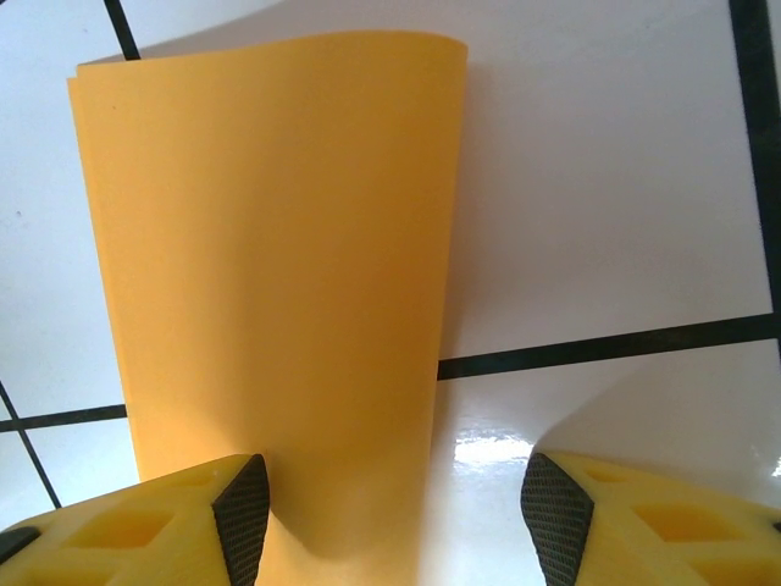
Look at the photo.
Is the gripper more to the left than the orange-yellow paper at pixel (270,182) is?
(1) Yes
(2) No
(2) No
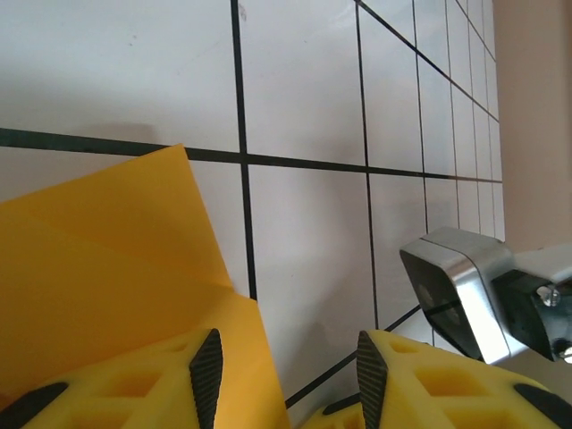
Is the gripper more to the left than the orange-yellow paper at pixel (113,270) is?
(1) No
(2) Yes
(1) No
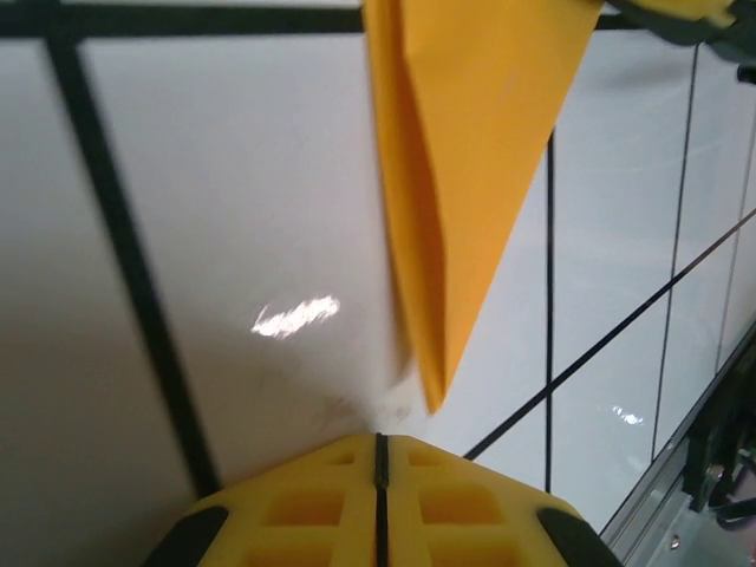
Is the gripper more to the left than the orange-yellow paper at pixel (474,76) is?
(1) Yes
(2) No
(1) Yes
